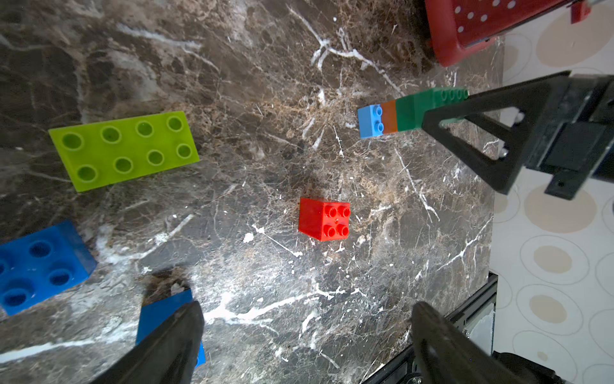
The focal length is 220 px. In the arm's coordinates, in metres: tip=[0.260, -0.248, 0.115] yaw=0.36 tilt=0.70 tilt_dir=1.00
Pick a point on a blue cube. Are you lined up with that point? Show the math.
Blue cube: at (58, 256)
Where the gripper would land, going straight down: (234, 248)
Gap right in the image ≈ -0.096 m
Gap up in the image ≈ 0.019 m (as if seen from straight overhead; perspective puts the point's pixel below the landing spot)
Image right, in the arm's axes = (cos(yaw), sin(yaw)) = (cos(0.36), sin(0.36)) = (0.936, 0.352)
Image up, in the arm's axes = (-sin(yaw), cos(yaw)) = (-0.352, 0.936)
Move = gap right × image right + gap up × image up = -0.096 × (0.936, 0.352) + 0.019 × (-0.352, 0.936) = (-0.097, -0.016) m
Goal = tip + move = (0.260, -0.248) + (-0.097, -0.016) = (0.163, -0.264) m
Length of the move = √((-0.097)² + (-0.016)²) = 0.098 m
Lined up (within 0.02 m)? 0.098 ≥ 0.02, so no
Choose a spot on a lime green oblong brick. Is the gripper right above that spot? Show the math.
Lime green oblong brick: at (109, 152)
Where the gripper would land, going straight down: (234, 248)
Gap right in the image ≈ -0.073 m
Gap up in the image ≈ 0.070 m
Image right, in the arm's axes = (cos(yaw), sin(yaw)) = (cos(0.36), sin(0.36)) = (0.936, 0.352)
Image up, in the arm's axes = (-sin(yaw), cos(yaw)) = (-0.352, 0.936)
Move = gap right × image right + gap up × image up = -0.073 × (0.936, 0.352) + 0.070 × (-0.352, 0.936) = (-0.093, 0.040) m
Goal = tip + move = (0.260, -0.248) + (-0.093, 0.040) = (0.167, -0.208) m
Length of the move = √((-0.093)² + 0.040²) = 0.101 m
Lined up (within 0.02 m)? 0.101 ≥ 0.02, so no
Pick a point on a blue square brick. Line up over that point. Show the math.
Blue square brick: at (369, 114)
Where the gripper would land, going straight down: (234, 248)
Gap right in the image ≈ 0.144 m
Gap up in the image ≈ 0.120 m
Image right, in the arm's axes = (cos(yaw), sin(yaw)) = (cos(0.36), sin(0.36)) = (0.936, 0.352)
Image up, in the arm's axes = (-sin(yaw), cos(yaw)) = (-0.352, 0.936)
Move = gap right × image right + gap up × image up = 0.144 × (0.936, 0.352) + 0.120 × (-0.352, 0.936) = (0.093, 0.163) m
Goal = tip + move = (0.260, -0.248) + (0.093, 0.163) = (0.353, -0.085) m
Length of the move = √(0.093² + 0.163²) = 0.188 m
Lined up before the move (within 0.02 m)? 0.188 ≥ 0.02, so no
